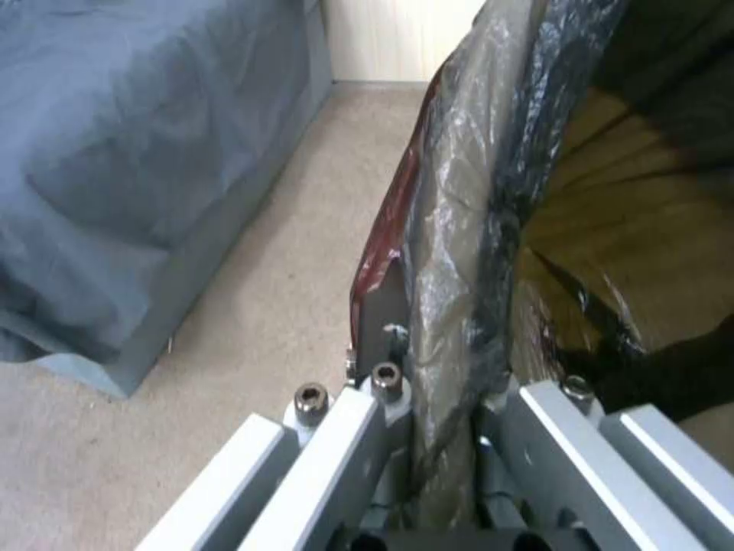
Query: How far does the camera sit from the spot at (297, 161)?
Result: roughly 0.839 meters
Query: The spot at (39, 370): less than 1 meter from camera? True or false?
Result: true
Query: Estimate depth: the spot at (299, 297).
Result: roughly 0.611 meters
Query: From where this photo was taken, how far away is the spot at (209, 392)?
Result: roughly 0.536 meters
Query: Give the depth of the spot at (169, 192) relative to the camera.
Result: roughly 0.495 meters
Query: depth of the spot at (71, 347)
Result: roughly 0.414 meters
